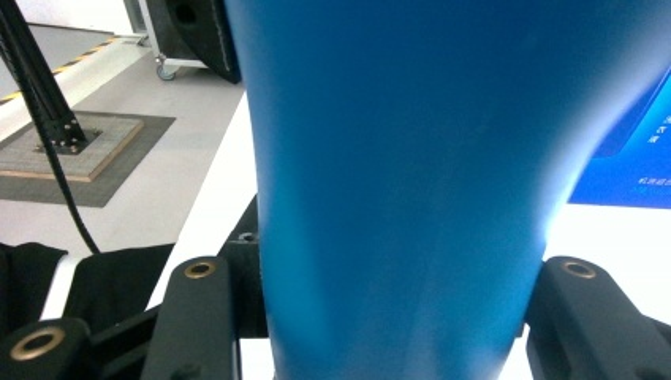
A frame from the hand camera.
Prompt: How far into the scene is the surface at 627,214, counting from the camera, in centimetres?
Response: 27 cm.

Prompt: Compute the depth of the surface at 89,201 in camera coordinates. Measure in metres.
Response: 1.32 m.

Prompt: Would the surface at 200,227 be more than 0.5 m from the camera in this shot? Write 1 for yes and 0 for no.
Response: 0

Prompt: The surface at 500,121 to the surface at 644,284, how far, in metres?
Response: 0.26 m.

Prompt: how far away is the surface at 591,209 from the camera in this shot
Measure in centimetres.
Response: 27 cm.

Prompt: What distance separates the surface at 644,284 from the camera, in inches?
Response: 9 in.

